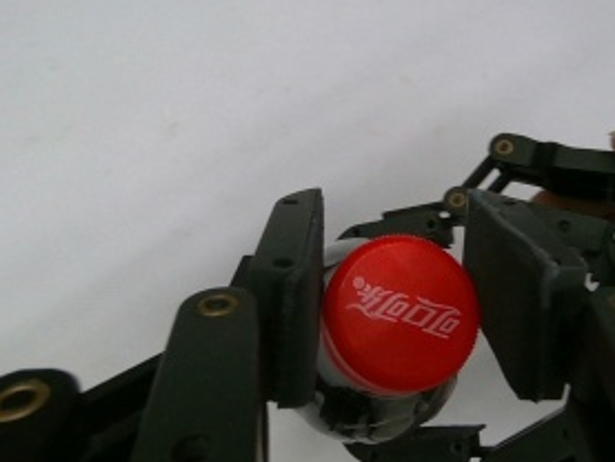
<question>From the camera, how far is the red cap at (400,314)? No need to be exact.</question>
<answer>approximately 9 centimetres</answer>
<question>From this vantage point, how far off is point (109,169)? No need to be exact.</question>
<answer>approximately 29 centimetres</answer>
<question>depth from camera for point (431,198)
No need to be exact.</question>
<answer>approximately 30 centimetres</answer>
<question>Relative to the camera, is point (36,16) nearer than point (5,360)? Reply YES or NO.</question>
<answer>NO</answer>
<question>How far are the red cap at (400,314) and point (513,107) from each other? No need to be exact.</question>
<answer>approximately 28 centimetres</answer>
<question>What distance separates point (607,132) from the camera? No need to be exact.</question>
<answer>approximately 32 centimetres</answer>
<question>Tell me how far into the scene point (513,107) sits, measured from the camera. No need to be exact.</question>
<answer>approximately 32 centimetres</answer>
